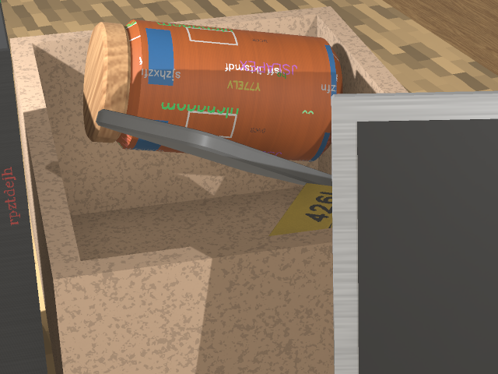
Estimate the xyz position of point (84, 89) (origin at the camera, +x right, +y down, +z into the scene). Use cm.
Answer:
(-9.5, -5.6, 76.6)

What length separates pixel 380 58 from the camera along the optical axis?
1.086 m

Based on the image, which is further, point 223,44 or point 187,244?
point 187,244

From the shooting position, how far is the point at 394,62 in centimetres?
107.5

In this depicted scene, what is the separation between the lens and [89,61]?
755 millimetres

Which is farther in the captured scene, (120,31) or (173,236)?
(173,236)

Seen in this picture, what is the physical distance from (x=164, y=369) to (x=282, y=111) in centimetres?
21.8

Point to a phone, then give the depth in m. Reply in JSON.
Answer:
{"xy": [212, 148], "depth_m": 0.613}

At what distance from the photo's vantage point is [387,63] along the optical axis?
107.4cm

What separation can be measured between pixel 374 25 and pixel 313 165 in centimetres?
33.0

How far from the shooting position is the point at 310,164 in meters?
0.861

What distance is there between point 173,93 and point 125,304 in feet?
0.654

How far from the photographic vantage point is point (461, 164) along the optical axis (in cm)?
47.8

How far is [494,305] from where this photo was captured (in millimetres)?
490

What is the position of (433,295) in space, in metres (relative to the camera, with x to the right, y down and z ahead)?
(0.068, 0.040, 0.490)

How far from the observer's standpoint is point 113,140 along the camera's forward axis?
73.4 centimetres

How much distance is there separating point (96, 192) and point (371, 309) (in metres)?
0.375

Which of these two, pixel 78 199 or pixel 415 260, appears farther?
pixel 78 199
